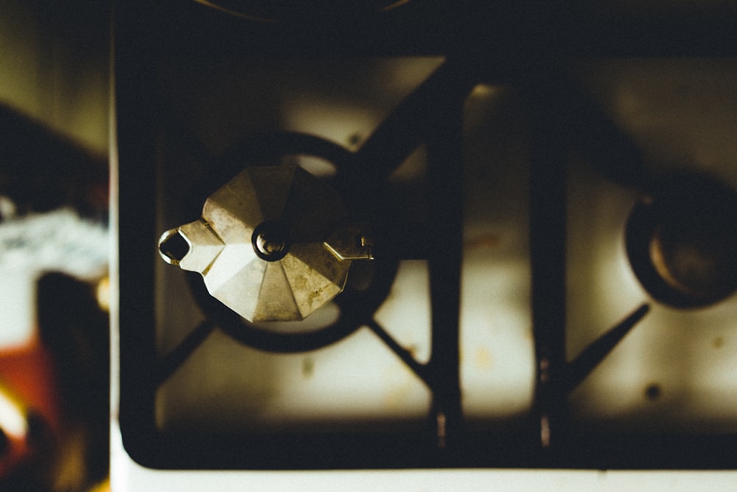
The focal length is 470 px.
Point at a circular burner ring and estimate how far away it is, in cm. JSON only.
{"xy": [354, 288], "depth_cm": 28.8}
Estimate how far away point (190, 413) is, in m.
0.30
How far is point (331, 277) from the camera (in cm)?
22.7
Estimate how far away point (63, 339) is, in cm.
30.4
